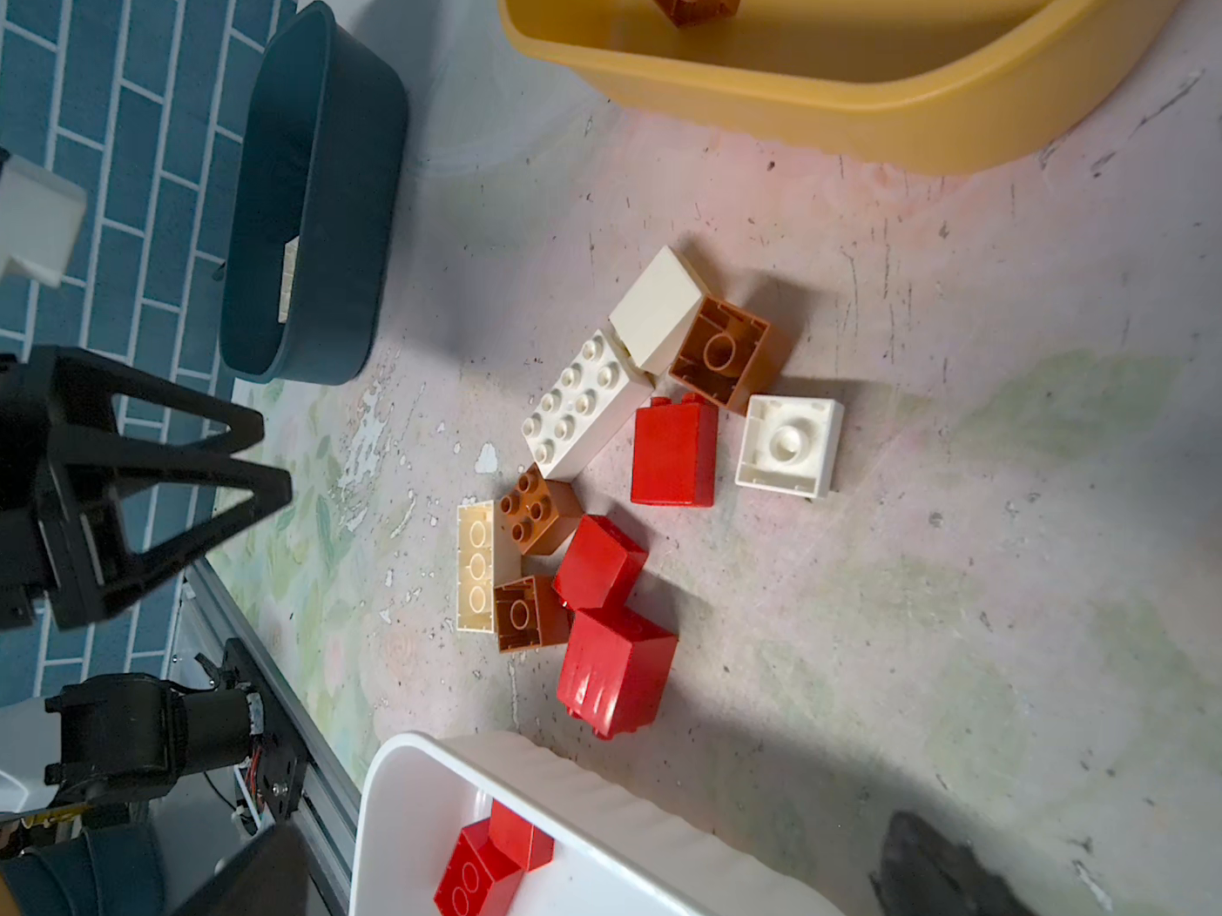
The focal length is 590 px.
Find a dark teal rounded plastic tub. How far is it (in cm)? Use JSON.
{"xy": [327, 102], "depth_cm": 38.0}
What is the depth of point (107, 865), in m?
0.693
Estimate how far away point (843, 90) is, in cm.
15.2
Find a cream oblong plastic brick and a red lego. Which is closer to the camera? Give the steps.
Cream oblong plastic brick: pixel (600, 388), depth ≈ 26.8 cm
Red lego: pixel (676, 432), depth ≈ 24.0 cm
Depths: 24.0 < 26.8
Closer to the camera: red lego
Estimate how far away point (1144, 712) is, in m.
0.154
